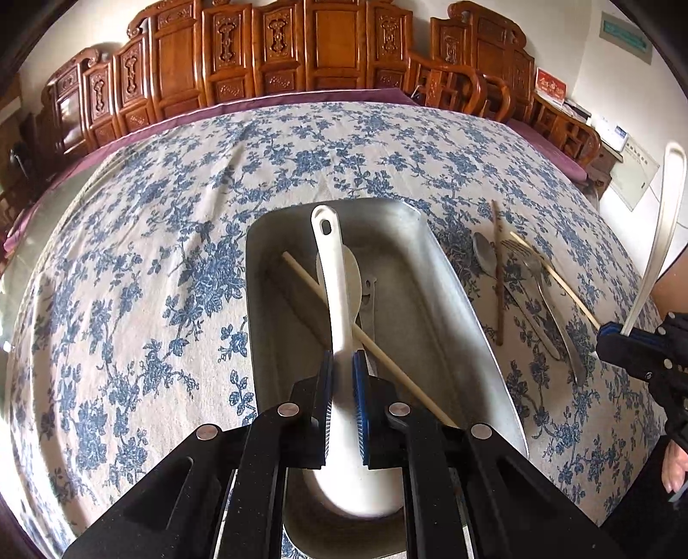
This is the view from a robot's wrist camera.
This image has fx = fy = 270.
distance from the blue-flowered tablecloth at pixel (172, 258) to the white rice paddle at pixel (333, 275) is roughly 7 in
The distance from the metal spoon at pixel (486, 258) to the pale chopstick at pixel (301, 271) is 7 in.
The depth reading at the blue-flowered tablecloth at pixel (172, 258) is 8 in.
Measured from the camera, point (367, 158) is 13 in away.
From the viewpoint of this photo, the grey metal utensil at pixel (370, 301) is 8 in away.
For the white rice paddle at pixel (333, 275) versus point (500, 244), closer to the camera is the white rice paddle at pixel (333, 275).
